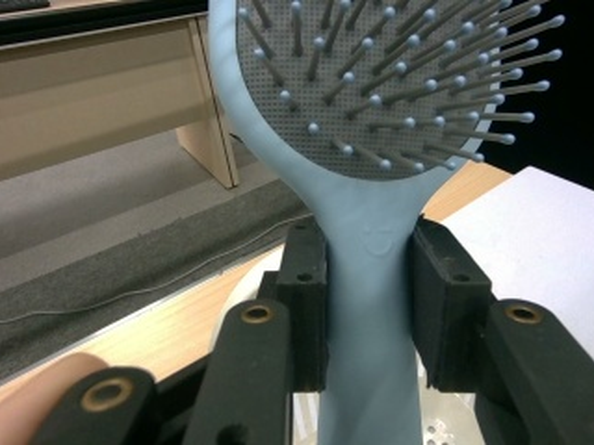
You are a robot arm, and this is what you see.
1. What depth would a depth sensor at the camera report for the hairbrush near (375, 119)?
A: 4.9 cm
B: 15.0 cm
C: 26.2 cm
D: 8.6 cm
D
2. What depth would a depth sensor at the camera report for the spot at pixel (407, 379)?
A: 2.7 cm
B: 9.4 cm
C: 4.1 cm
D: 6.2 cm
B
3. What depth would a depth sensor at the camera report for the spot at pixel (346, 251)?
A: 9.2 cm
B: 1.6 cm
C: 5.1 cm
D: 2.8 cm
A
